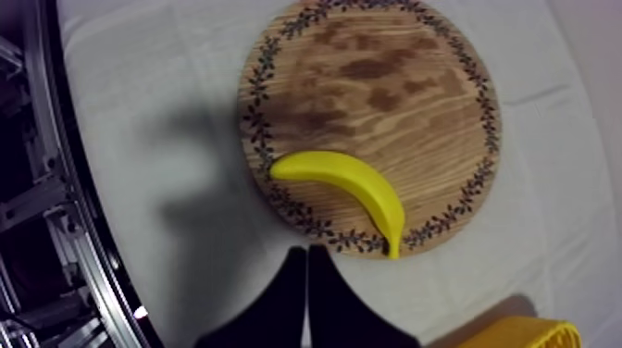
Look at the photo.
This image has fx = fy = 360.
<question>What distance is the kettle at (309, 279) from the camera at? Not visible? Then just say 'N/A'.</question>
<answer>N/A</answer>
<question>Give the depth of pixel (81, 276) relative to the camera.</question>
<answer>301mm</answer>
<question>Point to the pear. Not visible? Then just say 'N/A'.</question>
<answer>N/A</answer>
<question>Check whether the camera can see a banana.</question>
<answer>Yes</answer>
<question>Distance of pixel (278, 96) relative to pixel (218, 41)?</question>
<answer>88mm</answer>
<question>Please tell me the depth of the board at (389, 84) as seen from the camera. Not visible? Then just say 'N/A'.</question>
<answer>377mm</answer>
